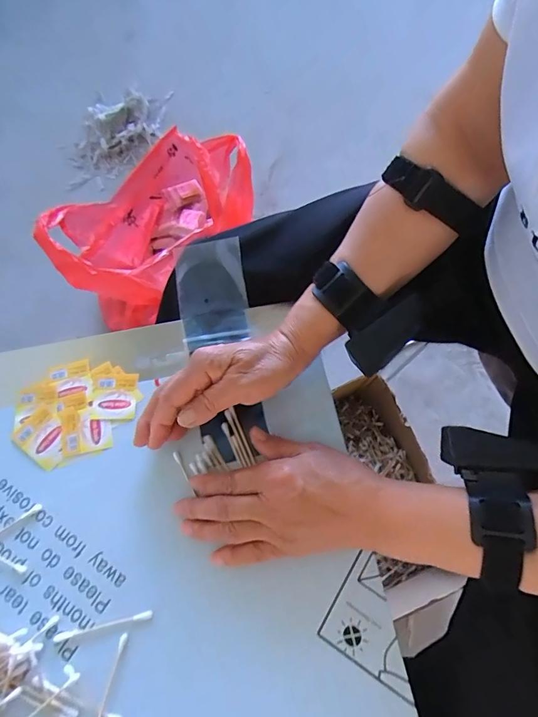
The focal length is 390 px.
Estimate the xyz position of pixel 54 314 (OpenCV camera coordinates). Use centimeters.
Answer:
(-91.2, -18.8, 167.2)

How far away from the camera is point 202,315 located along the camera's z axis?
1.275 ft

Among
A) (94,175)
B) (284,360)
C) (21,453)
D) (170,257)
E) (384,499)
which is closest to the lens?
(384,499)

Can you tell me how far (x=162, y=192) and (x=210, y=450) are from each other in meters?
0.764

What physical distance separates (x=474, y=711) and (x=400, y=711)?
7.2 centimetres

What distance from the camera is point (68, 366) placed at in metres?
0.375

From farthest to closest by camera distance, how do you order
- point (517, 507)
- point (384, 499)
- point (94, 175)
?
point (94, 175) → point (384, 499) → point (517, 507)

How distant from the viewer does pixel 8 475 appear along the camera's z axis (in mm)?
342

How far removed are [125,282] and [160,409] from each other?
43.0 centimetres

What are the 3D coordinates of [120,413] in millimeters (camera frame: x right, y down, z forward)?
(-136, 50, 361)

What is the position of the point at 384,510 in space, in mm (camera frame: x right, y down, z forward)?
(82, 108, 278)

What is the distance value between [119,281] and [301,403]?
0.445 metres

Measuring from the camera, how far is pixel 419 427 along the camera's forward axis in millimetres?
834

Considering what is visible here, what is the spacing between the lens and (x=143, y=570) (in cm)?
32.0

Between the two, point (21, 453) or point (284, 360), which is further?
point (21, 453)

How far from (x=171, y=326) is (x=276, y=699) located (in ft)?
1.053

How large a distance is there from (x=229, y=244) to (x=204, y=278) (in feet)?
0.136

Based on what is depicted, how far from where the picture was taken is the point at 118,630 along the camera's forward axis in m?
0.301

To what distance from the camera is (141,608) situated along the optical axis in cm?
30.7

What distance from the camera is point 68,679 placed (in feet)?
0.937

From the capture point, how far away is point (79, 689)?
0.945 ft

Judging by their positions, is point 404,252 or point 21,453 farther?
point 21,453

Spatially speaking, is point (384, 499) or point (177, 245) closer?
point (384, 499)
